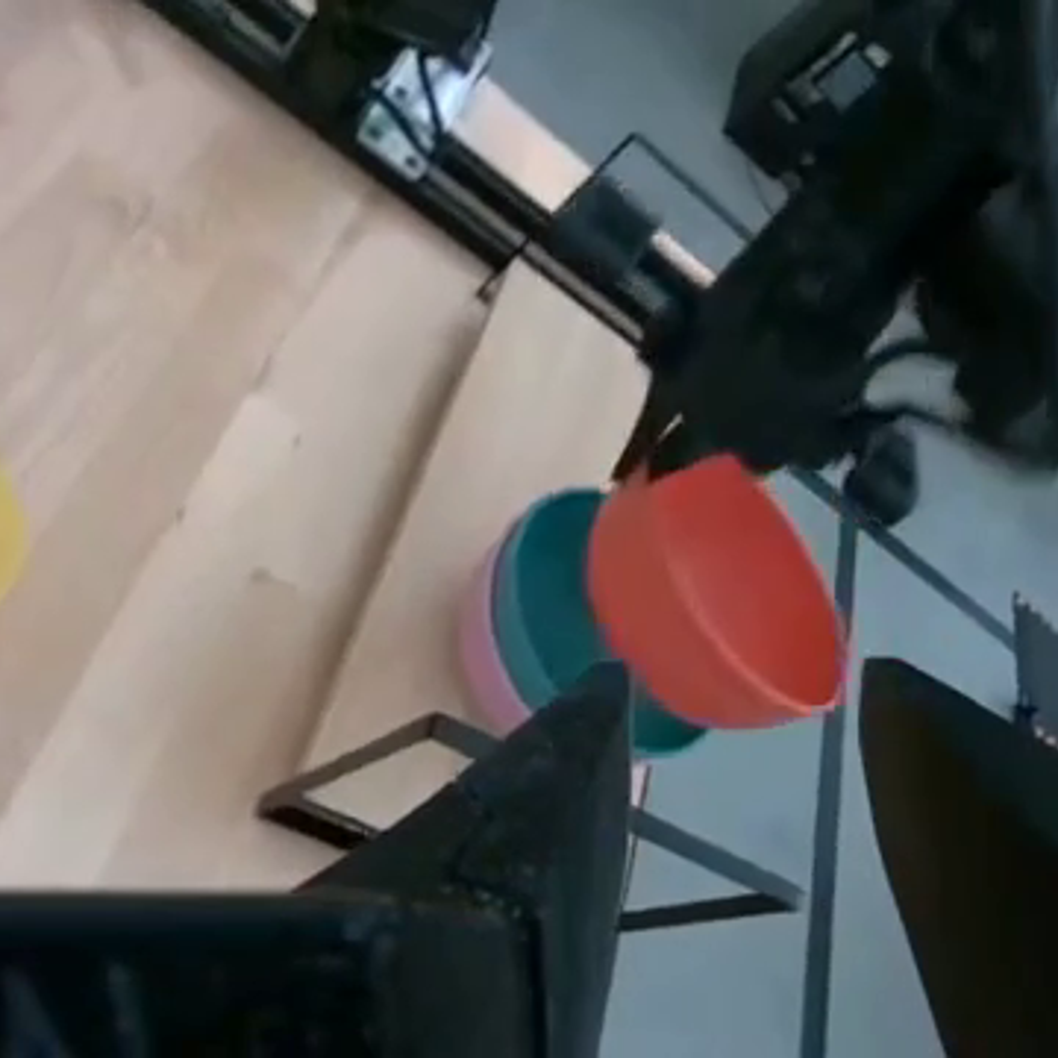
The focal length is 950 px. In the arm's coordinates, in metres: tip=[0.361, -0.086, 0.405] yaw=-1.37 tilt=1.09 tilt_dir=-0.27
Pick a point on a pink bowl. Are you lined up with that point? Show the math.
Pink bowl: at (489, 653)
Going straight down, the gripper lands at: (7, 991)
Offset right in the image ≈ 0.141 m
Offset up in the image ≈ 0.153 m
Image right, in the arm's axes = (cos(yaw), sin(yaw)) = (cos(-1.37), sin(-1.37)) = (0.199, -0.980)
Image up, in the arm's axes = (-sin(yaw), cos(yaw)) = (0.980, 0.199)
Move = offset right × image right + offset up × image up = 0.141 × (0.199, -0.980) + 0.153 × (0.980, 0.199) = (0.178, -0.108) m
Goal = tip + move = (0.361, -0.086) + (0.178, -0.108) = (0.539, -0.194) m
Length of the move = √(0.178² + (-0.108)²) = 0.208 m
Lined up (within 0.02 m)? 0.208 ≥ 0.02, so no
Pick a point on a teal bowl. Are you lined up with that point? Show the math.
Teal bowl: at (562, 601)
Going straight down, the gripper lands at: (7, 991)
Offset right in the image ≈ 0.161 m
Offset up in the image ≈ 0.175 m
Image right, in the arm's axes = (cos(yaw), sin(yaw)) = (cos(-1.37), sin(-1.37)) = (0.199, -0.980)
Image up, in the arm's axes = (-sin(yaw), cos(yaw)) = (0.980, 0.199)
Move = offset right × image right + offset up × image up = 0.161 × (0.199, -0.980) + 0.175 × (0.980, 0.199) = (0.204, -0.123) m
Goal = tip + move = (0.361, -0.086) + (0.204, -0.123) = (0.565, -0.209) m
Length of the move = √(0.204² + (-0.123)²) = 0.238 m
Lined up (within 0.02 m)? 0.238 ≥ 0.02, so no
